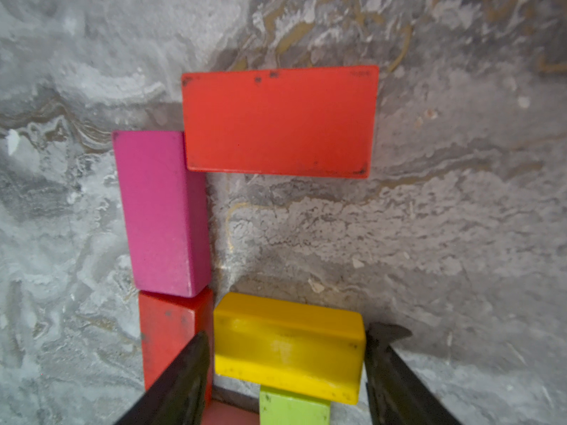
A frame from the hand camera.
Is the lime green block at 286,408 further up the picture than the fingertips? no
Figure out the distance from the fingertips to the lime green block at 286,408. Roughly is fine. 1 in
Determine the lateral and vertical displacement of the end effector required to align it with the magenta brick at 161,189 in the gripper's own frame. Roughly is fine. left by 2 in, then up by 2 in
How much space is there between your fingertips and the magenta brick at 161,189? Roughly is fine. 3 in
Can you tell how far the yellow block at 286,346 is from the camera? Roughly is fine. 3 in
